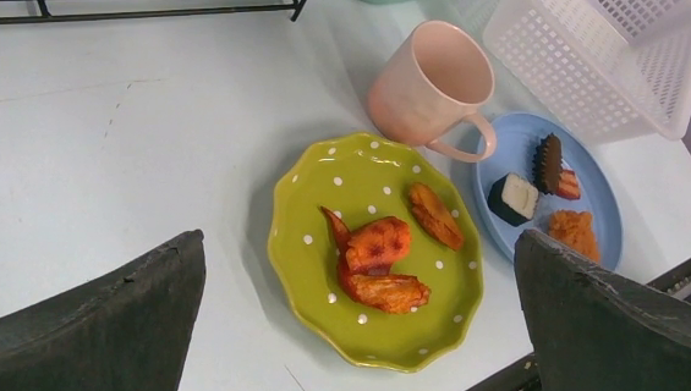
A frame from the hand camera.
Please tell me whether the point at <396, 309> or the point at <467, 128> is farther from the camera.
The point at <467, 128> is deeper.
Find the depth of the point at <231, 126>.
It's roughly 0.426 m from the lens.
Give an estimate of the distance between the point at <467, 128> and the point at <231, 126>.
About 0.251 m, straight-line.
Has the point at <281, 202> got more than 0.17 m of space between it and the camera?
yes
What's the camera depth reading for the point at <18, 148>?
Depth: 0.348 m.
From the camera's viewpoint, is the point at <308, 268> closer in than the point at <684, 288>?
yes
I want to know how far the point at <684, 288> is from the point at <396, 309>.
approx 0.425 m
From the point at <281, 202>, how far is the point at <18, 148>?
About 0.177 m.
